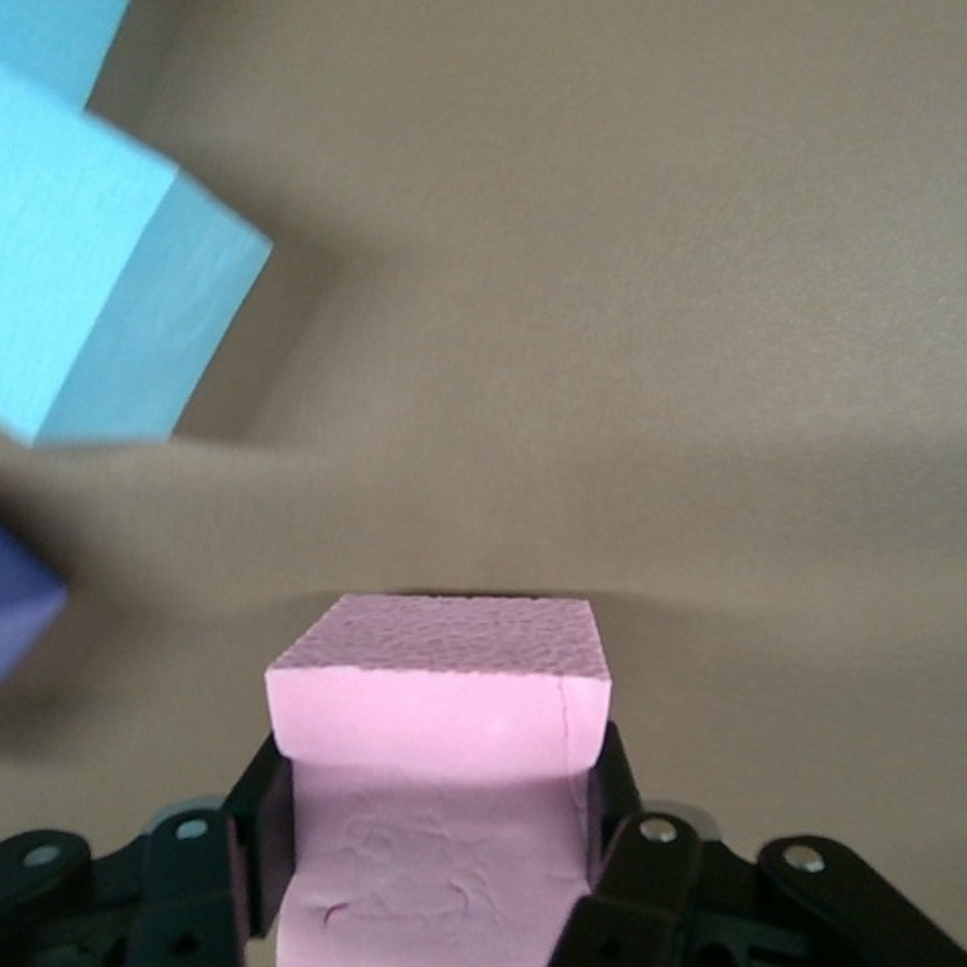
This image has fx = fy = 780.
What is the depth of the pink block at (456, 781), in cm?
13.7
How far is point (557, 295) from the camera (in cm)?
20.4
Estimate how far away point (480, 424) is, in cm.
20.7
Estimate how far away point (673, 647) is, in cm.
21.0
